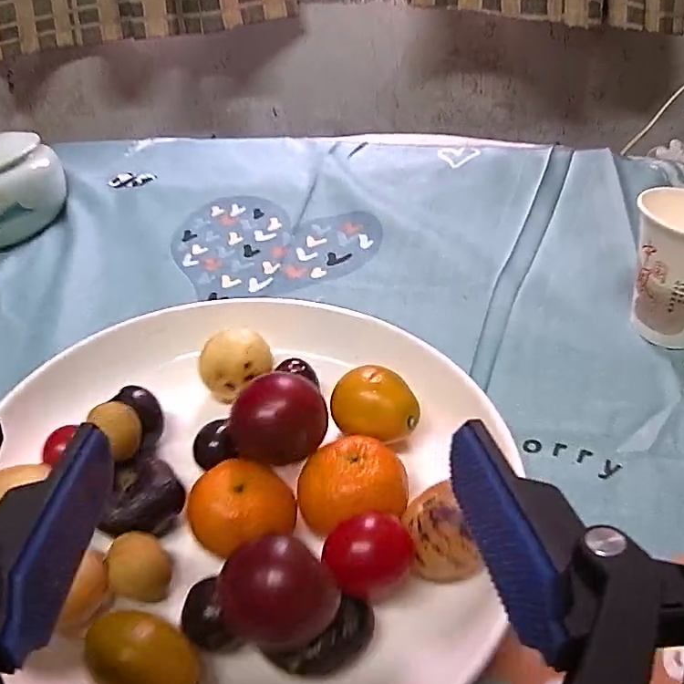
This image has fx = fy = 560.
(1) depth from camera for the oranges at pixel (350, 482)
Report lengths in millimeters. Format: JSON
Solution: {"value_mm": 207}
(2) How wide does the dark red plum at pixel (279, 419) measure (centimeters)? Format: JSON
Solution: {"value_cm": 4.4}
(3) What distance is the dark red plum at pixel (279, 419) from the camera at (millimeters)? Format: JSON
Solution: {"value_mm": 227}
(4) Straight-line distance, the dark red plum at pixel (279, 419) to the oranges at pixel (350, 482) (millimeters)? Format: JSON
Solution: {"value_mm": 40}
